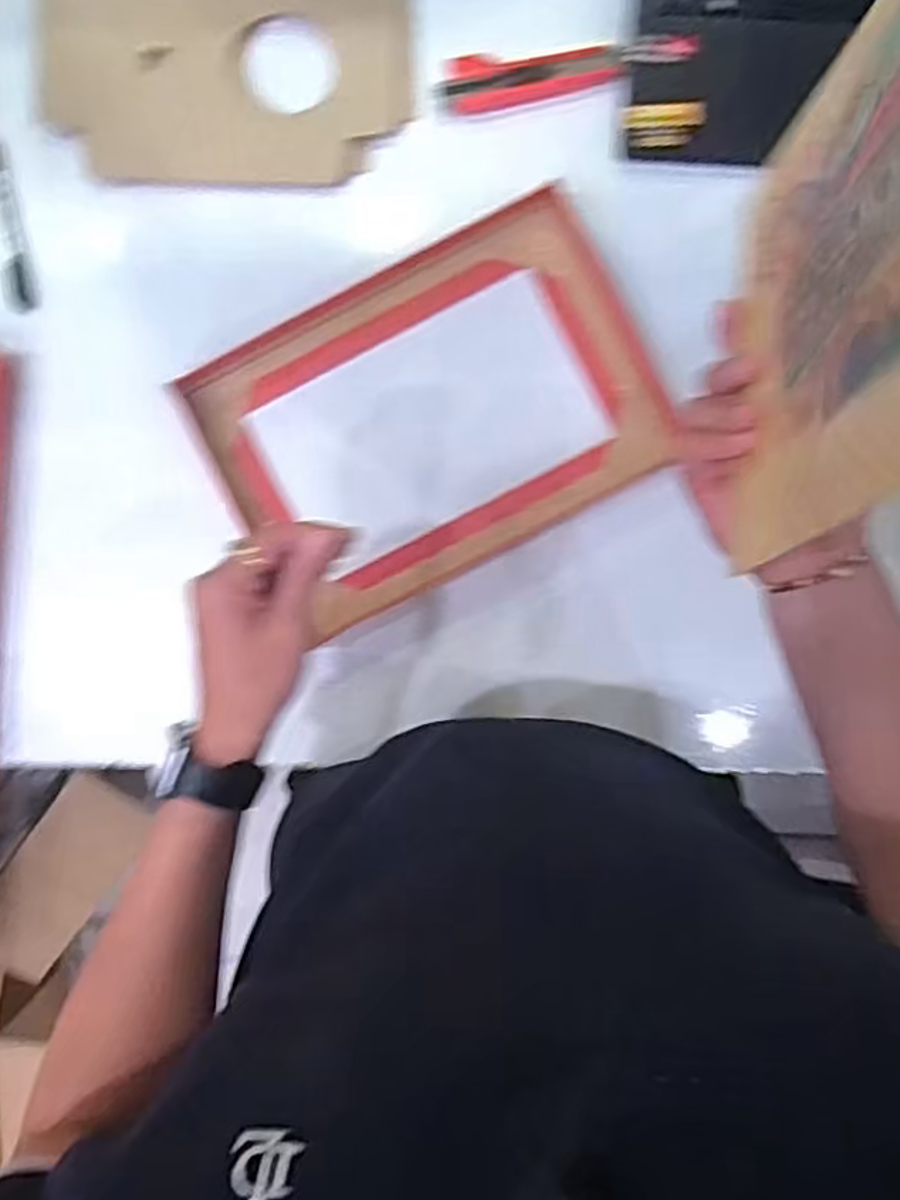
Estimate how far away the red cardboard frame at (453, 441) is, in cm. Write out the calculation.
Opposite edges: (238, 518), (632, 312)
Real span ≈ 33.6 cm
Span in pixels = √((632 − 238)² + (518 − 312)²) = 445 px
Focal length ≈ 850 px
Depth = focal length × real span ÷ span in pixels = 850 × 33.6 ÷ 445 = 64.2 cm
